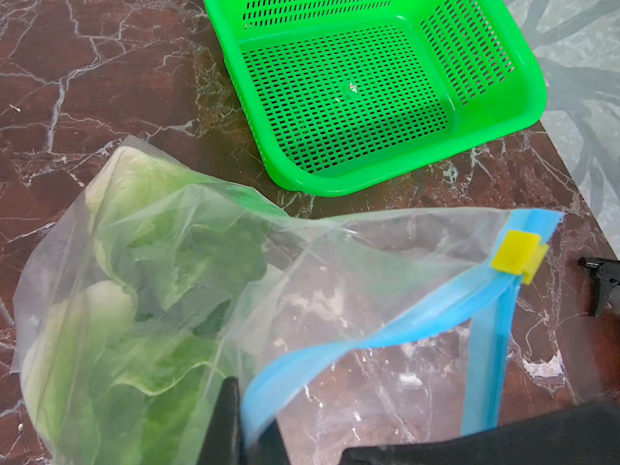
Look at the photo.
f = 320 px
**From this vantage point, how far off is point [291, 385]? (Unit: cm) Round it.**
9 centimetres

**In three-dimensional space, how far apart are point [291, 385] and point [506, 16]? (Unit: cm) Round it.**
52 centimetres

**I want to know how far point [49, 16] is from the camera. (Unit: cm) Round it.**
31 centimetres

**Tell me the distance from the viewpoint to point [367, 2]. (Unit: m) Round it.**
0.46 metres

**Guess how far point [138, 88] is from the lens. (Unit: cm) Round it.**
33 centimetres

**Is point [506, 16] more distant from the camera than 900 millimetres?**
no

